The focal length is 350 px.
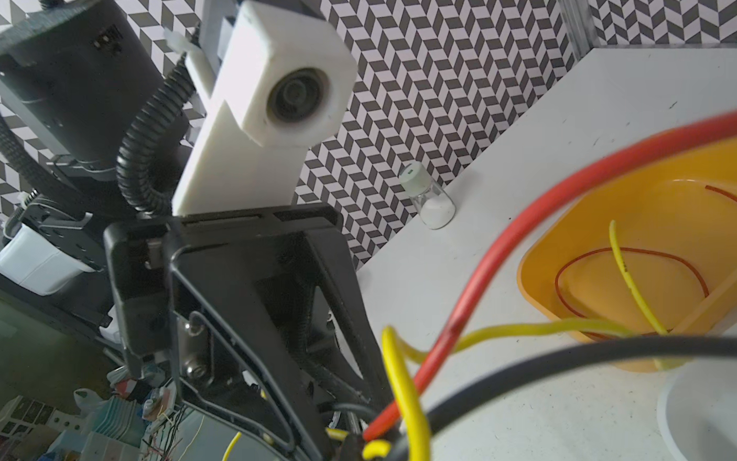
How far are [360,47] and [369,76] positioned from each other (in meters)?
0.047

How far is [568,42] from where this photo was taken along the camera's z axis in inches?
30.22

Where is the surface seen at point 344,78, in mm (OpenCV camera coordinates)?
(-8, -44, 112)

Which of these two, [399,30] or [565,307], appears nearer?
[565,307]

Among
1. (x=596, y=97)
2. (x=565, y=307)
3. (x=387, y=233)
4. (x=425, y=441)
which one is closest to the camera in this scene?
(x=425, y=441)

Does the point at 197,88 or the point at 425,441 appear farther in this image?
the point at 197,88

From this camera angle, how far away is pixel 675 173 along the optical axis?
0.446 metres

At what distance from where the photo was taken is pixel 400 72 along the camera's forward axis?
2.256 ft

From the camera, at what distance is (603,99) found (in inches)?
25.09

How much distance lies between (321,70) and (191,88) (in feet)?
0.179

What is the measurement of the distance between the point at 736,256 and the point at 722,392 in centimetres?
14.9

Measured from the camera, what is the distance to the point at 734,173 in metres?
0.396

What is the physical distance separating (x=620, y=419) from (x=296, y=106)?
0.399 meters

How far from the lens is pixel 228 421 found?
5.39 inches

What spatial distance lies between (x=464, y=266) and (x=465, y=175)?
0.752 feet

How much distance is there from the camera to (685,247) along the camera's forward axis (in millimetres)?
398

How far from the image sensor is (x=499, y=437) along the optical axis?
1.259ft

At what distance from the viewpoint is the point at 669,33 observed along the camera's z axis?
0.612m

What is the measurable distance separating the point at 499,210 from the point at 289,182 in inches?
21.05

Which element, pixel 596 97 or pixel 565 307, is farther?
pixel 596 97

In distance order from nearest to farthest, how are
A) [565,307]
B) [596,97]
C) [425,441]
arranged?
[425,441] → [565,307] → [596,97]

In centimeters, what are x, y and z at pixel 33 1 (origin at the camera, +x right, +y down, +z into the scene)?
(-44.7, -28.3, 46.7)

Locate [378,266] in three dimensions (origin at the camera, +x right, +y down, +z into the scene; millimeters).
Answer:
(20, 73, 723)
